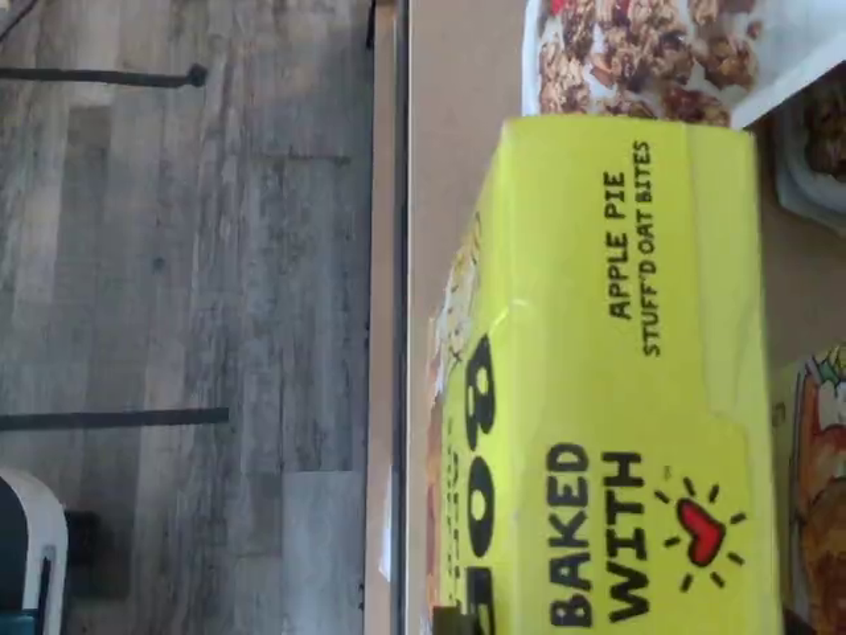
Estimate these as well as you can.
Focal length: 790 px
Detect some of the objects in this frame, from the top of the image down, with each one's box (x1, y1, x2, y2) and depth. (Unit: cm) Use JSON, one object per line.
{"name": "white granola bag", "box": [522, 0, 846, 128], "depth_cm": 21.6}
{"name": "colorful snack package", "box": [772, 345, 846, 635], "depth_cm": 26.2}

